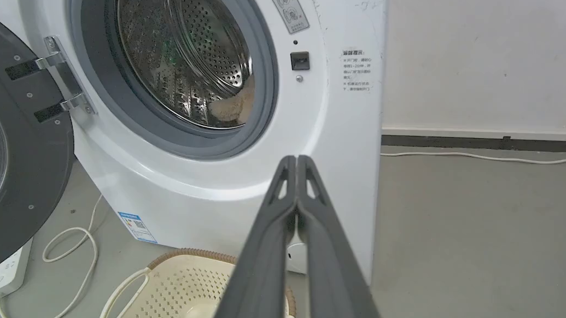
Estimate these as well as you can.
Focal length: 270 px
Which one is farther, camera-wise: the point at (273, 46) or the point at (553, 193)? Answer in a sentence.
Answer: Between the point at (273, 46) and the point at (553, 193), the more distant from the lens is the point at (553, 193).
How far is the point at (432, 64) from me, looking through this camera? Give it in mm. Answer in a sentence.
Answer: The point at (432, 64) is at a depth of 734 millimeters.
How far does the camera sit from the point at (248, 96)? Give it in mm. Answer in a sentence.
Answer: The point at (248, 96) lies at roughly 629 millimeters from the camera.
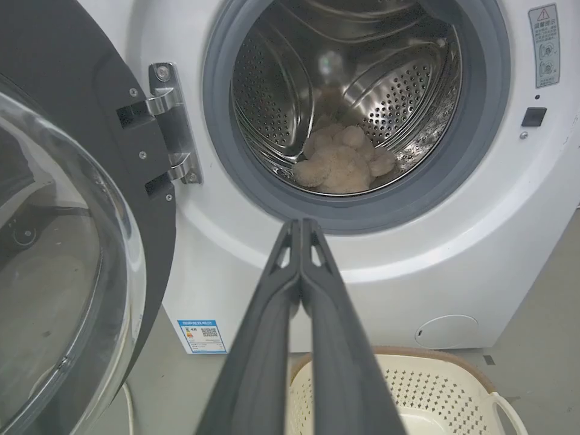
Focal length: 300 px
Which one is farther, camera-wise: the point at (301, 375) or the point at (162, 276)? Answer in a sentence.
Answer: Between the point at (301, 375) and the point at (162, 276), the more distant from the lens is the point at (301, 375).
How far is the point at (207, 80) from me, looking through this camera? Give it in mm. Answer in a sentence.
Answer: The point at (207, 80) is at a depth of 312 millimeters.
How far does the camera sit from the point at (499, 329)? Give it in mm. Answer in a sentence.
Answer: The point at (499, 329) lies at roughly 515 millimeters from the camera.
